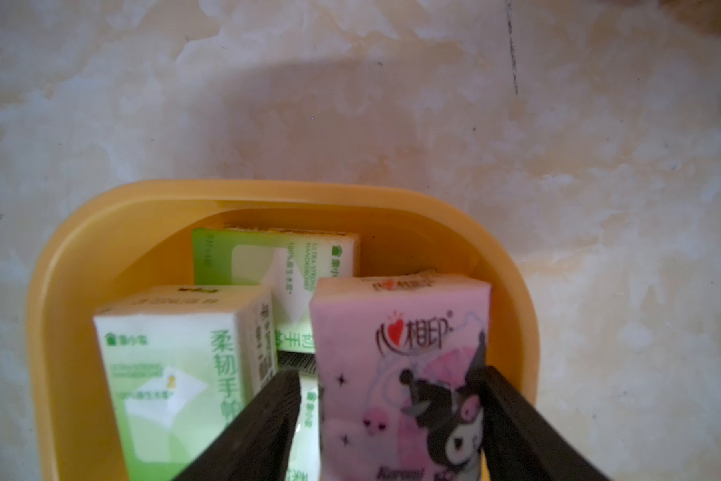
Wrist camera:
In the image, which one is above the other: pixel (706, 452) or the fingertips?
The fingertips

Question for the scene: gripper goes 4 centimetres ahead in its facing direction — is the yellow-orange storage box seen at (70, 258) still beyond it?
Nope

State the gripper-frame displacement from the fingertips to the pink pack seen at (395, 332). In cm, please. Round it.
Right: 0 centimetres; up: 3 centimetres; back: 1 centimetre

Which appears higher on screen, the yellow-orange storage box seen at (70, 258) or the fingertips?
The yellow-orange storage box seen at (70, 258)

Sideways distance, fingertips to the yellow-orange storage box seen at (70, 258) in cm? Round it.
Left: 11 centimetres

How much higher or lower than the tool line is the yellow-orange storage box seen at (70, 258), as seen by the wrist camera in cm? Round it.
Up: 4 centimetres

